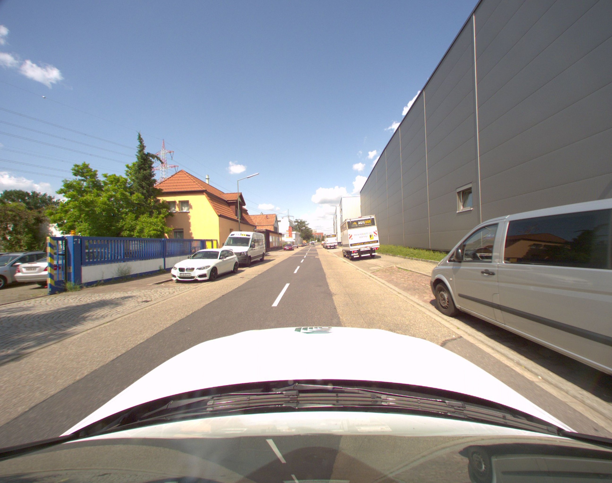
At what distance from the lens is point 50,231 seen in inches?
708

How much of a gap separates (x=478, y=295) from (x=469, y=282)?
0.25m

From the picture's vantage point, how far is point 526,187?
7.42 m

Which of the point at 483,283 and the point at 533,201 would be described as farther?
the point at 533,201

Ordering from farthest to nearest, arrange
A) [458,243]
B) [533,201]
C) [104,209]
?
[104,209]
[533,201]
[458,243]

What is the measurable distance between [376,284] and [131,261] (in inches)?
444

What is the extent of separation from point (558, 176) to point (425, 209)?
8870 mm

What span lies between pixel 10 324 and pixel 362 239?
53.4 feet

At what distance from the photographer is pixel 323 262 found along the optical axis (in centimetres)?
1773

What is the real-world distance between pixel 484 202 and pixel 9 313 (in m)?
15.3

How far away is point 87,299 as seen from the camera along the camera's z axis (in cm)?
707

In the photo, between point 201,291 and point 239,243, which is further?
point 239,243

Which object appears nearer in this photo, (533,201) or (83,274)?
(533,201)

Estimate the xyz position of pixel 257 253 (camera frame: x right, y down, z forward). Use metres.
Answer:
(-4.25, 1.08, 18.37)

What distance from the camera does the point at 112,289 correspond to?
8364 mm

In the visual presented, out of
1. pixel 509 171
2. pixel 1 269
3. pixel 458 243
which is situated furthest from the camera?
pixel 1 269

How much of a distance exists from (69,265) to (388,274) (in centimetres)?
1232

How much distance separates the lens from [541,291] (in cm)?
252

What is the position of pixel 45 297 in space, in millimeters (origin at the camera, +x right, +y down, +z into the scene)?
(-8424, 1819, 7281)

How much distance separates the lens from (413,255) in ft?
49.7

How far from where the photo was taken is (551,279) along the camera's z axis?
2421 millimetres

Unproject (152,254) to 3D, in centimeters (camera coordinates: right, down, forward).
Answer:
(-836, 76, 1211)

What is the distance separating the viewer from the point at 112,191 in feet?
49.9
